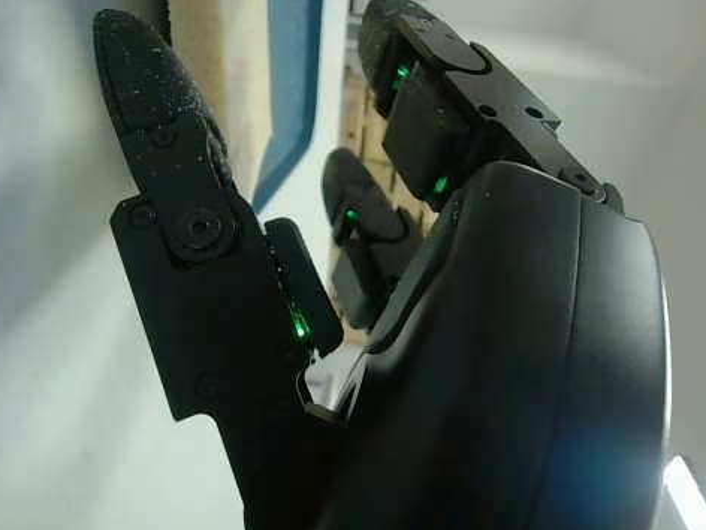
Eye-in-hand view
nearer of the point at (241,407) and the point at (283,135):
the point at (241,407)
nearer of the point at (281,315) and the point at (90,261):
the point at (281,315)
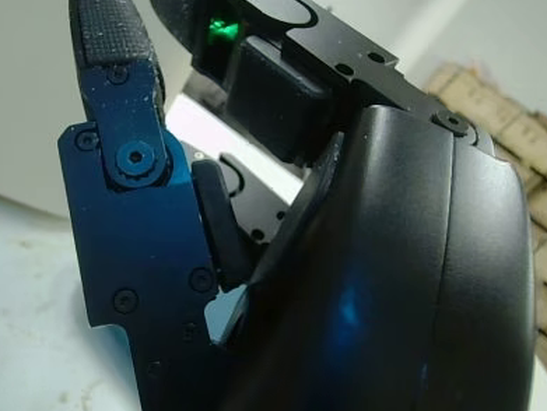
nearer of the point at (399,192) and the point at (104,408):
the point at (399,192)
nearer of the point at (157,236) and the point at (48,263):
the point at (157,236)
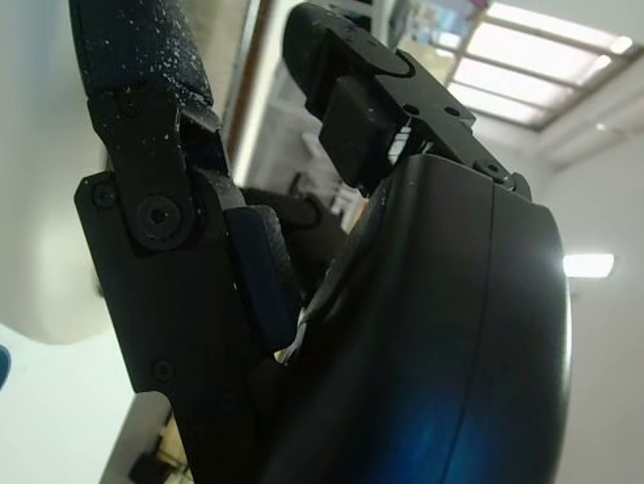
nearer of the point at (80,451) and the point at (38,361):
the point at (38,361)
nearer of the point at (202,421) and the point at (74,383):
the point at (202,421)
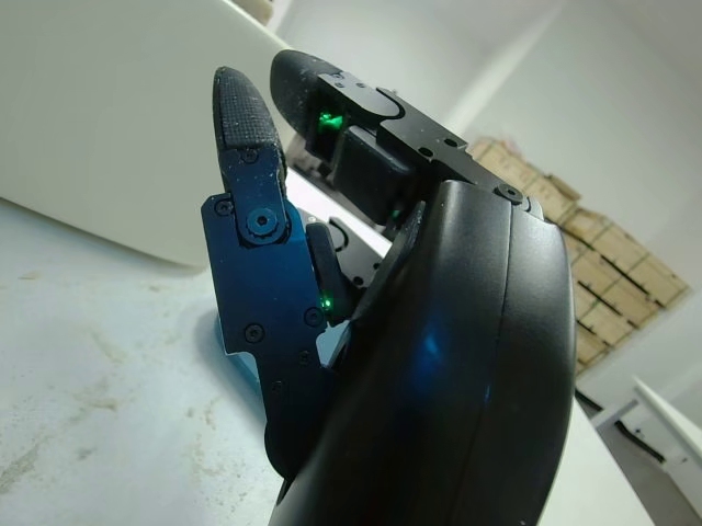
nearer of the point at (484,492) and the point at (228,216):
the point at (484,492)
